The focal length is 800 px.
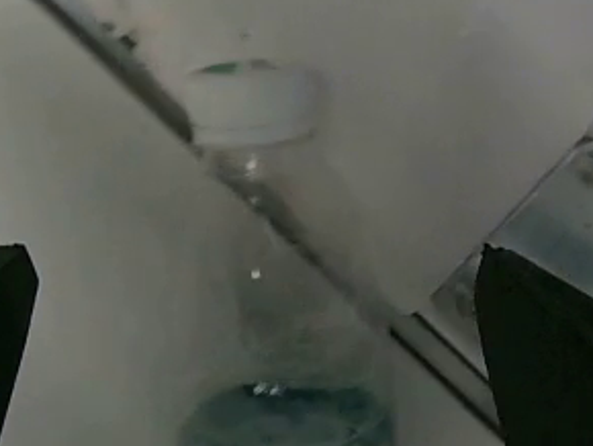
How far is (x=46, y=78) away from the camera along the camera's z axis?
22.5cm

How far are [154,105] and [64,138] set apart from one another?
0.091 ft

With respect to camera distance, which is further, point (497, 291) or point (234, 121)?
point (234, 121)

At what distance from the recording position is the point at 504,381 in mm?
135

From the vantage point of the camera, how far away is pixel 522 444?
126 mm

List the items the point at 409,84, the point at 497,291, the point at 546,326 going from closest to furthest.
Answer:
the point at 546,326 → the point at 497,291 → the point at 409,84

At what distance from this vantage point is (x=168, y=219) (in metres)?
0.24

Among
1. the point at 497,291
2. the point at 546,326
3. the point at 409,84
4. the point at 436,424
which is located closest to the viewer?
the point at 546,326

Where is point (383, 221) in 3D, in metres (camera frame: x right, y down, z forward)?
(0.028, -0.001, 0.259)

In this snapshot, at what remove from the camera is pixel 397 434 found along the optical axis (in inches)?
11.27

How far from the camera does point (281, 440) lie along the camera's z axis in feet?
0.75

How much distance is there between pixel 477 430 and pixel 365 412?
0.232ft

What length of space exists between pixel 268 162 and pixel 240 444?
0.08 metres

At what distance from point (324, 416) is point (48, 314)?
8.9 centimetres

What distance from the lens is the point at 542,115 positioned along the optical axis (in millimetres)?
261

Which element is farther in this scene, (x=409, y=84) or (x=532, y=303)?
(x=409, y=84)

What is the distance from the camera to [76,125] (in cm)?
23.1

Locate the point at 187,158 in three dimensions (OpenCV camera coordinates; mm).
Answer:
(-33, -20, 242)

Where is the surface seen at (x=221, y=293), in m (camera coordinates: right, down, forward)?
(-0.024, 0.022, 0.256)

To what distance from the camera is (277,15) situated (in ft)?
0.76

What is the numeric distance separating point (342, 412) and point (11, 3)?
15.1 cm

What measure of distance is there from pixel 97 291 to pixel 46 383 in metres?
0.03

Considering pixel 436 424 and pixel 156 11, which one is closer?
pixel 156 11
